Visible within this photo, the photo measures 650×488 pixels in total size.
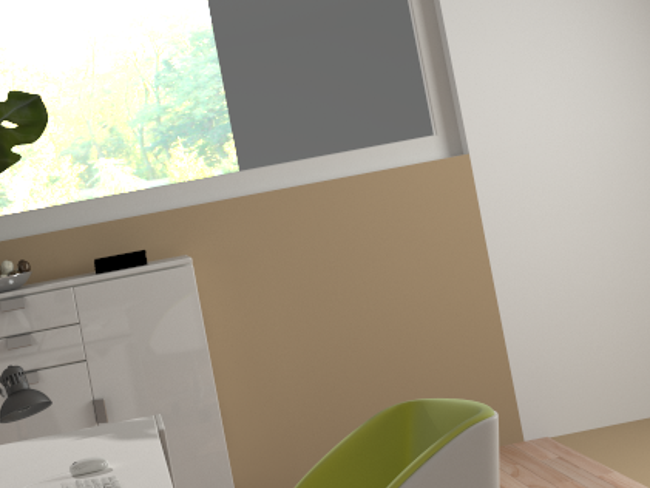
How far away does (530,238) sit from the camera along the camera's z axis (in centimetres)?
625

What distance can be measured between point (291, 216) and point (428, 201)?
2.04ft

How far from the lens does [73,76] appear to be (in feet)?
19.7

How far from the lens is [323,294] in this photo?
6105 mm

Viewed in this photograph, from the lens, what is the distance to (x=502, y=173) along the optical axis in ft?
20.4

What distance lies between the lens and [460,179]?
6.19m

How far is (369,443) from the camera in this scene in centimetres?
312

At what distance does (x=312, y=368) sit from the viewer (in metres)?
6.10

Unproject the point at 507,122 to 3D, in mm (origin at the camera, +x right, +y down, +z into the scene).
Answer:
(811, -549, 6220)

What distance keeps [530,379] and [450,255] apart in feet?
2.16

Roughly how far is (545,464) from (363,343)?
36.5 inches

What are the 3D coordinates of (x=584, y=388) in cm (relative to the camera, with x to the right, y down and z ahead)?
(115, 64, 631)

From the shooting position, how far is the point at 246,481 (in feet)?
19.9

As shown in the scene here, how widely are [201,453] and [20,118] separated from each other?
5.22 feet

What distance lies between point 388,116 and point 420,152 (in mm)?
218

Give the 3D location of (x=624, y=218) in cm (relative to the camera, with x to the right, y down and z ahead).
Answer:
(134, -12, 632)

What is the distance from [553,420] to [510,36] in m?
1.73

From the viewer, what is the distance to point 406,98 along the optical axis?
6259mm
